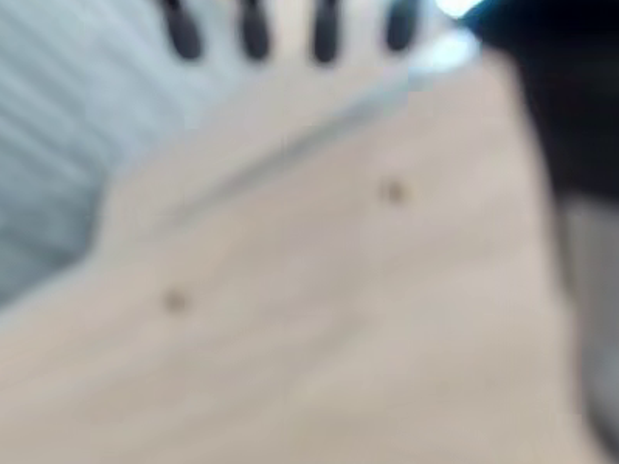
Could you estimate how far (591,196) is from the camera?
0.203 ft

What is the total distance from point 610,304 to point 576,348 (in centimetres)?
1.3

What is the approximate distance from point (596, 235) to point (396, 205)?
0.354 feet

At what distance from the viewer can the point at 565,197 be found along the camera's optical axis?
0.216 ft

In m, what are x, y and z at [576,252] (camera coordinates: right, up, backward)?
(0.037, -0.003, -0.069)

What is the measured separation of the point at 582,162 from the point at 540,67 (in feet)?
0.043

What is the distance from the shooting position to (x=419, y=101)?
172mm

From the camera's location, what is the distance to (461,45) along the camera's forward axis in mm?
186

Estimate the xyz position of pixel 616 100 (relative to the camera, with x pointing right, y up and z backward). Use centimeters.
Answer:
(3.2, 1.4, -5.2)

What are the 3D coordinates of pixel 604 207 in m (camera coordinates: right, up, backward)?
(0.036, 0.003, -0.062)

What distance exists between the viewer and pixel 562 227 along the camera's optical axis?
6.9 centimetres

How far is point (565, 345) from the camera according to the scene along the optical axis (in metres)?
0.157

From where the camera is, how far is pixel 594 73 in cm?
5.1

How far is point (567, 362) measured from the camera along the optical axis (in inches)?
6.18

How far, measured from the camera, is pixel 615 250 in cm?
6.4
